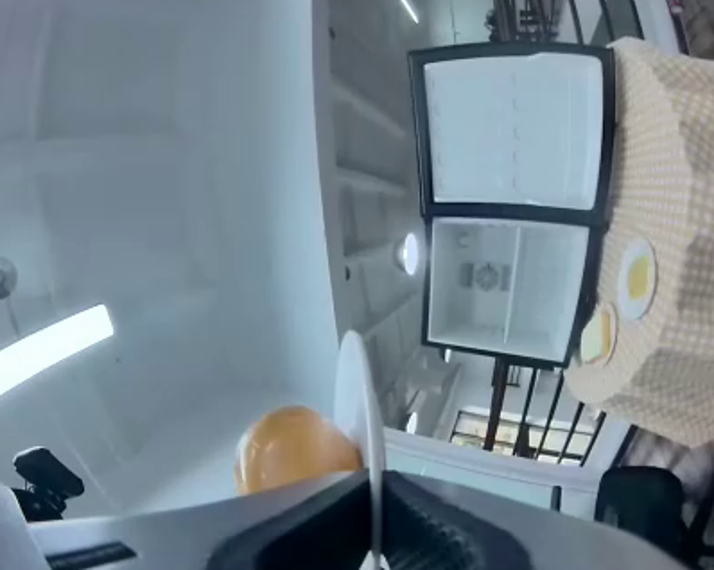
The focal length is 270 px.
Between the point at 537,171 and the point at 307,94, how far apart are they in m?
1.706

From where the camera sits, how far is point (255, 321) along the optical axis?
100.03 inches

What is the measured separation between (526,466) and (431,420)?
3.272 meters

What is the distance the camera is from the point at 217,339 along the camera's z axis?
9.042 feet

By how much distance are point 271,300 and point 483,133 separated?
6.909 feet

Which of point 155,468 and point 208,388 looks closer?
point 155,468

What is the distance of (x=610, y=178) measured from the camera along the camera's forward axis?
1.476 ft

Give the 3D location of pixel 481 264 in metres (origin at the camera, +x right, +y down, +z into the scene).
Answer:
(0.429, -0.081, 0.891)

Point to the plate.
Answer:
(359, 413)

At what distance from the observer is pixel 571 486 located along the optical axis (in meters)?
1.182

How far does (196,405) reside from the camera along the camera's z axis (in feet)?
8.084

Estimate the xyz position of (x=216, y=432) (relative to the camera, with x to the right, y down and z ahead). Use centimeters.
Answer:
(-133.1, 130.6, 212.0)

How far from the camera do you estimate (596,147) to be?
432 millimetres

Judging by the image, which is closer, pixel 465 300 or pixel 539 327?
pixel 539 327

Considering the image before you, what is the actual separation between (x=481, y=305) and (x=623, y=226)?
54.4 centimetres

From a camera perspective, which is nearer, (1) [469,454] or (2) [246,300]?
(1) [469,454]

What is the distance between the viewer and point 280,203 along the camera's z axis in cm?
201.9

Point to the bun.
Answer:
(291, 447)

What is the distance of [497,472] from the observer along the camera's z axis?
144.2 centimetres
